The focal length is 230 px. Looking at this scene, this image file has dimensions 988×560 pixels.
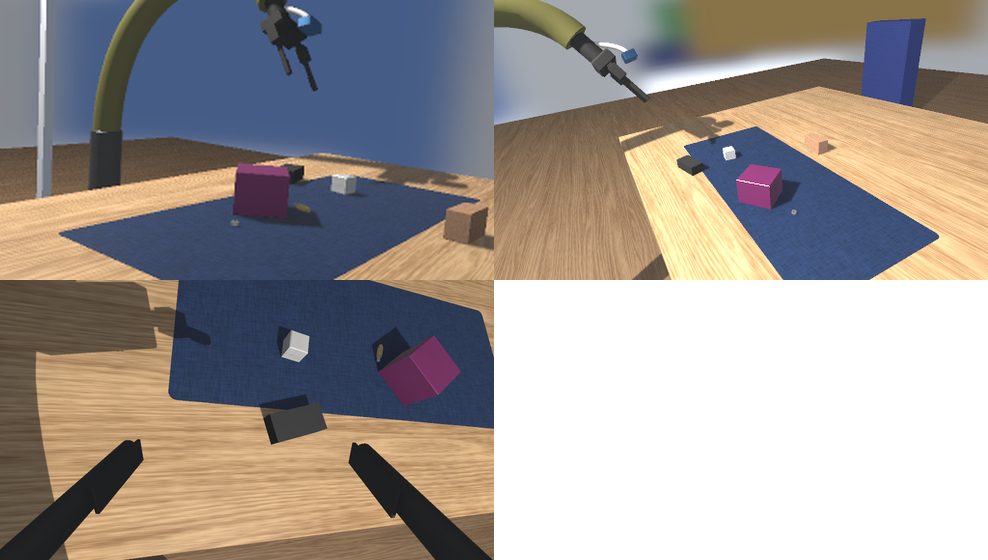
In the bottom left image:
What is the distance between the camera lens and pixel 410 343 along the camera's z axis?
1.508 feet

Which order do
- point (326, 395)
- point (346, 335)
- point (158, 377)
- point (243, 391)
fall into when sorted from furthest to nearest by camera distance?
1. point (346, 335)
2. point (326, 395)
3. point (243, 391)
4. point (158, 377)

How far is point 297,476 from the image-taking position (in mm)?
328

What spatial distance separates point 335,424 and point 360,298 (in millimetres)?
273

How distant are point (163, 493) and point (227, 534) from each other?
0.311 ft

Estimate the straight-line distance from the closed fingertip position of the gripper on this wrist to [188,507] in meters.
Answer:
0.200

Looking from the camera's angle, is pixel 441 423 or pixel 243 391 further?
pixel 441 423

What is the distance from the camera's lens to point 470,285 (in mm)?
571

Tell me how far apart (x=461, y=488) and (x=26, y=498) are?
0.635m

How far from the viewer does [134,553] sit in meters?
0.255

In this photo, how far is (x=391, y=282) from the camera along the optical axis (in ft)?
1.604

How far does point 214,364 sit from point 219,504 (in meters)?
0.193

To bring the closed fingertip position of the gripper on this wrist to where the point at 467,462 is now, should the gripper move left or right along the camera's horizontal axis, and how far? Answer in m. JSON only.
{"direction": "right", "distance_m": 0.407}

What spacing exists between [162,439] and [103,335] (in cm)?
15.7

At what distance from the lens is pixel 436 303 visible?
514 mm

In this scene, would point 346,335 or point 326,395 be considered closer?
point 326,395

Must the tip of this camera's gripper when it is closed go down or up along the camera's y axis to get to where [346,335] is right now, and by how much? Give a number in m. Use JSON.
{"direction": "up", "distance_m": 0.168}

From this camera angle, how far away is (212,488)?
29.3cm

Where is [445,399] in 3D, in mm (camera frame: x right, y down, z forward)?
(387, -40, 450)

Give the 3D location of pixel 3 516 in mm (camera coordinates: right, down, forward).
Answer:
(-245, 97, 232)

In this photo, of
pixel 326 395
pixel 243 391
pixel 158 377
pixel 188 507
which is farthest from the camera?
pixel 326 395

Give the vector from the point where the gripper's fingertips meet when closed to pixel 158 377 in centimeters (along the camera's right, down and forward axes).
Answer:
(-11.6, -7.2, 19.1)

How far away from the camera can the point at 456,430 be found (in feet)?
1.439

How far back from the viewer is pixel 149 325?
321 millimetres

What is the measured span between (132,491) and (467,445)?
576 mm

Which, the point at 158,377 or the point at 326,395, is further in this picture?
the point at 326,395

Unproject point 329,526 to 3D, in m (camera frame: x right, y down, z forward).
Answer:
(0.117, 0.149, 0.325)
